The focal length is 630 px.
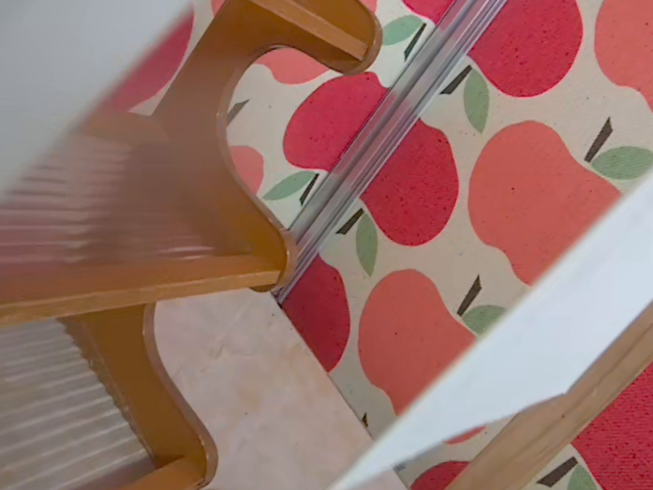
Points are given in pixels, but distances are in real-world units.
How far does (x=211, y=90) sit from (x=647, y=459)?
0.479 m

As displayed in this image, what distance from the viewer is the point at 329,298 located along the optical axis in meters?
0.770

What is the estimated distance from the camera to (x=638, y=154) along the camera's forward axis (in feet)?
1.872

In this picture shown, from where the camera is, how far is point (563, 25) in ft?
2.028

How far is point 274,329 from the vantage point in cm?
66.8

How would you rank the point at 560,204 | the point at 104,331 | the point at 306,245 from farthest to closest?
the point at 306,245 > the point at 560,204 > the point at 104,331

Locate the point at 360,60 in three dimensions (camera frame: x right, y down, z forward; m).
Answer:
(0.021, -0.104, 0.368)

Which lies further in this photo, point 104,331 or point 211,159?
point 104,331

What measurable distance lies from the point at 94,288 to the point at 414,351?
1.542 ft

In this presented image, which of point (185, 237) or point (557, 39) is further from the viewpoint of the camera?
point (557, 39)

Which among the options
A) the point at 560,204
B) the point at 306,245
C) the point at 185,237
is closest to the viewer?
the point at 185,237

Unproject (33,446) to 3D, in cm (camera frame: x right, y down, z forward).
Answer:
(-17.0, 10.9, 40.7)

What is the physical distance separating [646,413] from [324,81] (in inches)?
16.83

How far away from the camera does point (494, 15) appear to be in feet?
2.165

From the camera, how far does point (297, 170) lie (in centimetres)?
70.0

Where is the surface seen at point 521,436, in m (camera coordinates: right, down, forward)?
(0.104, 0.093, 0.331)

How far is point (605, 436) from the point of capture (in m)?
0.578

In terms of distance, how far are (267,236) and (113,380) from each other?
15.6 centimetres

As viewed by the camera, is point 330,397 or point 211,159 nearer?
point 211,159

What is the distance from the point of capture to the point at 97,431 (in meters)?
0.442

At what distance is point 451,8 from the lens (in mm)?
662

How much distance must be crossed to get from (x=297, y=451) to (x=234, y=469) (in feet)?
0.235

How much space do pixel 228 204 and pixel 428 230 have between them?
1.100 feet
